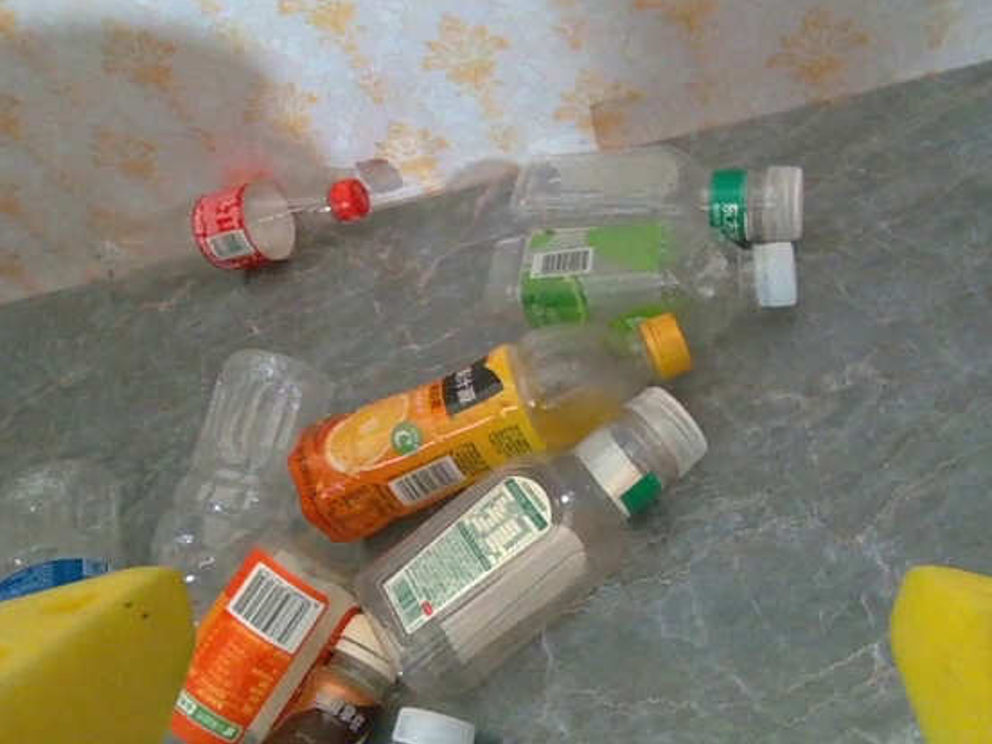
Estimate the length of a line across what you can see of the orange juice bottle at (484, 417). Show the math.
True size ~ 20.0 cm
Edge pixels: (301, 497), (682, 332)
Size in the image = sqrt((682 - 301)**2 + (497 - 332)**2) = 415 px
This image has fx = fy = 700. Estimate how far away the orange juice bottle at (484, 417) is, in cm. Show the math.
Depth = focal length * true size / size in the image = 700 * 20.0 / 415 = 33.7 cm
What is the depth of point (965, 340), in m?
0.335
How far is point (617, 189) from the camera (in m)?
0.389
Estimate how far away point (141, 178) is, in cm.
55.3
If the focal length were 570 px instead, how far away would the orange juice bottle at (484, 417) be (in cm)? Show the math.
Depth = focal length * true size / size in the image = 570 * 20.0 / 415 = 27.5 cm
